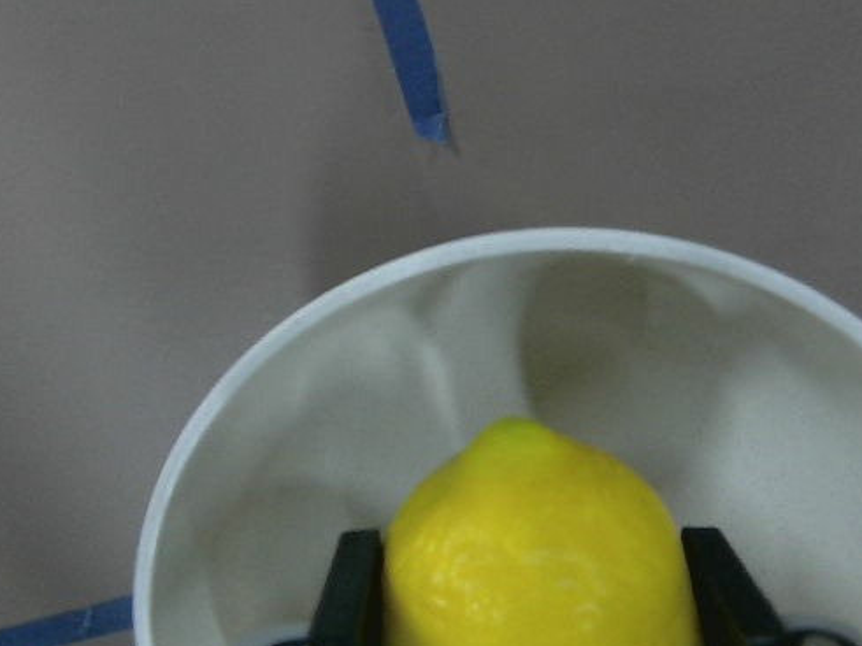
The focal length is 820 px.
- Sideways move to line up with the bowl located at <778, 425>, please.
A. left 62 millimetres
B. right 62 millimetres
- B
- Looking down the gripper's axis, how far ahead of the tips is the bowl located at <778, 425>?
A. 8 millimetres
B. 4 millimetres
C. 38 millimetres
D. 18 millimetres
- C
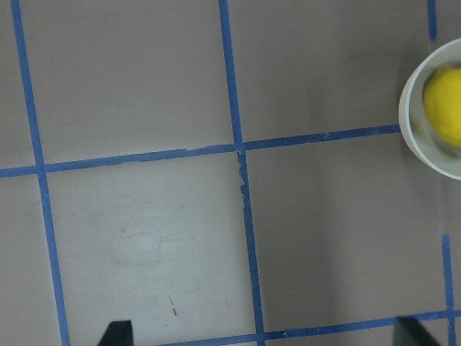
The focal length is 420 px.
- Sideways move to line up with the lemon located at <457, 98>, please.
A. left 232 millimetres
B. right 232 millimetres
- B
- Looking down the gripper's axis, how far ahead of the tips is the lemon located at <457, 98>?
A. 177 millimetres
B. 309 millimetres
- B
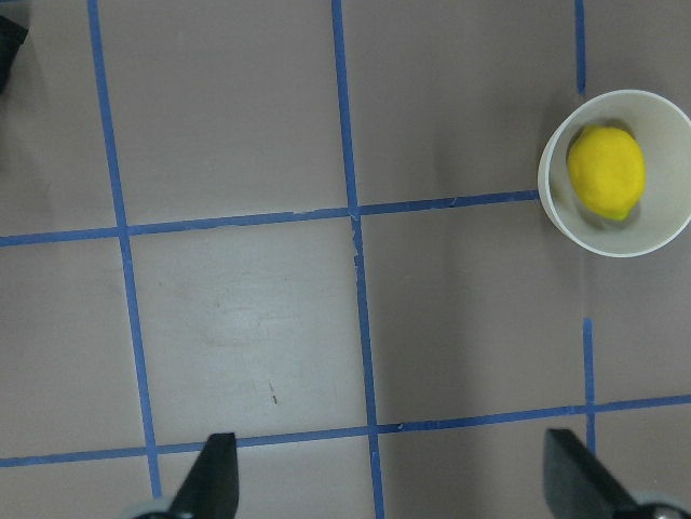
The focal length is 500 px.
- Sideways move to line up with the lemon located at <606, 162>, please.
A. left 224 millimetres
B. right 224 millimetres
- B
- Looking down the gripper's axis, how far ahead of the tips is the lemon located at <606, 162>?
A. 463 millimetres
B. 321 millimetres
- B
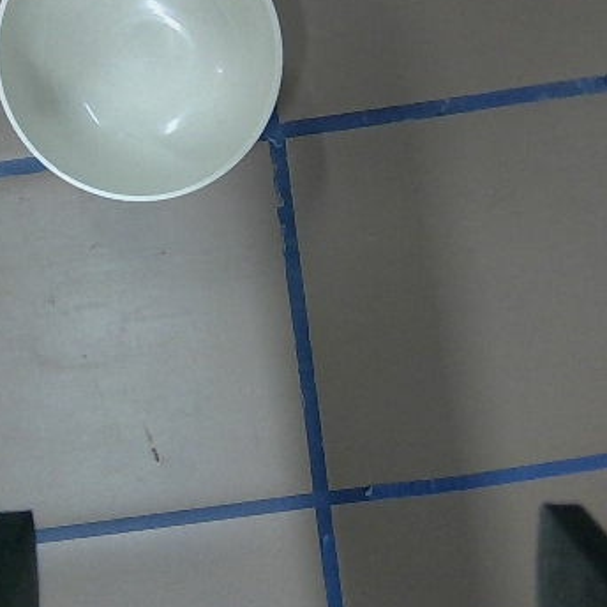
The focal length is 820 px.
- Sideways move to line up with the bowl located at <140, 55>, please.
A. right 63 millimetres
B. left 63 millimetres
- B
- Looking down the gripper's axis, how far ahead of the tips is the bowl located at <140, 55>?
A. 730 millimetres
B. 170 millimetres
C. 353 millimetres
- C
